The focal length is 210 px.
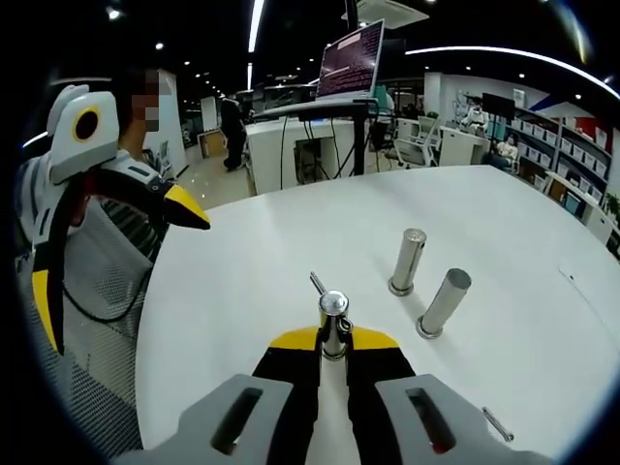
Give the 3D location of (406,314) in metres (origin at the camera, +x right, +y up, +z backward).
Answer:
(0.075, -0.069, -0.164)

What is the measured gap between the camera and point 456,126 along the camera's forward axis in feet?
12.80

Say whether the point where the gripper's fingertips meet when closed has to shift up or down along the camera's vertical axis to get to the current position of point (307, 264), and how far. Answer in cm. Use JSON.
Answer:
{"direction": "up", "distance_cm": 3.1}

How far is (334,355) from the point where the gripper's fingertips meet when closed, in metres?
0.03

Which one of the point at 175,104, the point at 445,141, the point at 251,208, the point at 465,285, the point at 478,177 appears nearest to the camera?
the point at 465,285

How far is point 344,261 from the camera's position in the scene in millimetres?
226

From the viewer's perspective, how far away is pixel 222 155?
4.44 meters

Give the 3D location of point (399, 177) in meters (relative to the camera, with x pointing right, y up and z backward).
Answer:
(0.180, 0.140, -0.445)

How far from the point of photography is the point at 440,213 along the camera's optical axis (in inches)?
12.07

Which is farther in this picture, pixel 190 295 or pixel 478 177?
pixel 478 177

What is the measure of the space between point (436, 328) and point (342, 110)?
1.486ft

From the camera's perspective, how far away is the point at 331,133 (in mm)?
1641

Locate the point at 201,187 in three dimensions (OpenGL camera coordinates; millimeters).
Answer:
(-1914, 785, -2759)

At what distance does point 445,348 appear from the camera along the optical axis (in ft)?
0.43

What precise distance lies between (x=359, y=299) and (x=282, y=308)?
7.2 centimetres

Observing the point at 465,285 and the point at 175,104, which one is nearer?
the point at 465,285

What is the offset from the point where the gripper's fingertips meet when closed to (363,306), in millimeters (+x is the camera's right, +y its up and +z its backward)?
(33, -1, -50)

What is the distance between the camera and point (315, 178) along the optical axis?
7.841ft

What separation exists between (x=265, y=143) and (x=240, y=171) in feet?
5.87

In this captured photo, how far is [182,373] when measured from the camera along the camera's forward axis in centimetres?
11.3

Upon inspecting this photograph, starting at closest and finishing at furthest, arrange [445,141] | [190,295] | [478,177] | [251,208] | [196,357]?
[196,357], [190,295], [251,208], [478,177], [445,141]

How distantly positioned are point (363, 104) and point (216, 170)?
12.934ft

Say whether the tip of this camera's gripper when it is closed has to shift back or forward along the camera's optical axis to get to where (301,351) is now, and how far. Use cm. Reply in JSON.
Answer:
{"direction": "back", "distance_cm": 4.2}

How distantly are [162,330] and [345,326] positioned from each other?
0.610ft

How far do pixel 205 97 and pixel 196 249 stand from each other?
19.703ft

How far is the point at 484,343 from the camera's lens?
0.12 metres

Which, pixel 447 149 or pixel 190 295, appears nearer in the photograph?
pixel 190 295
